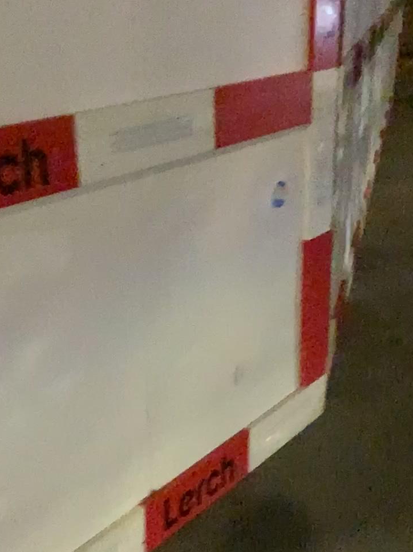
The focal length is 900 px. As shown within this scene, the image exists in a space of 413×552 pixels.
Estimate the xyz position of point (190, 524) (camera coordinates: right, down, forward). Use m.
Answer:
(-0.02, 0.36, 1.28)

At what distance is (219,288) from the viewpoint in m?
1.30

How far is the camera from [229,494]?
1.29 meters

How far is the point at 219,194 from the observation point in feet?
4.40

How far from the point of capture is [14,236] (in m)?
1.74

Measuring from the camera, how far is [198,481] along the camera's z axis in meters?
1.28

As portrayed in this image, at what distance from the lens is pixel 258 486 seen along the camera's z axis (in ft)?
4.28

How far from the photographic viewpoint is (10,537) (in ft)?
4.03

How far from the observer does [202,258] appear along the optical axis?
1312mm

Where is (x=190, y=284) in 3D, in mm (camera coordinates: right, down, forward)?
(-24, 12, 1306)

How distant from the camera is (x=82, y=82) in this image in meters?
1.54
